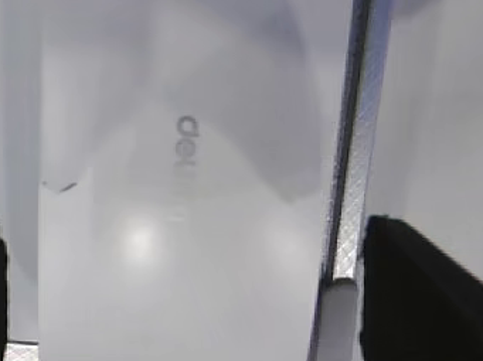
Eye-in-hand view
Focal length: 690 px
Measured from the fingertips in the gripper frame, the eraser at (191,130) lies 0 centimeters to the right, 1 centimeter up and 3 centimeters forward.
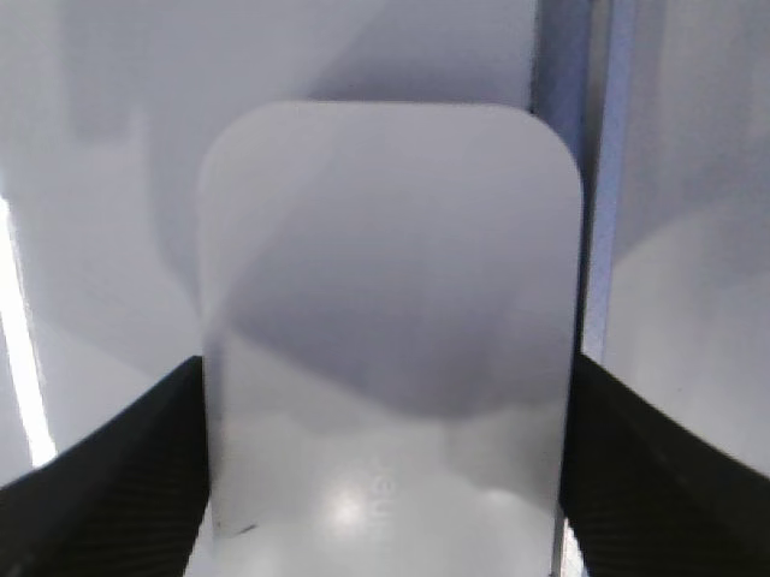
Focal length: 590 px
Measured from the fingertips in the gripper frame, the grey frame rail lies 5 centimeters to the right, 4 centimeters up and 2 centimeters forward.
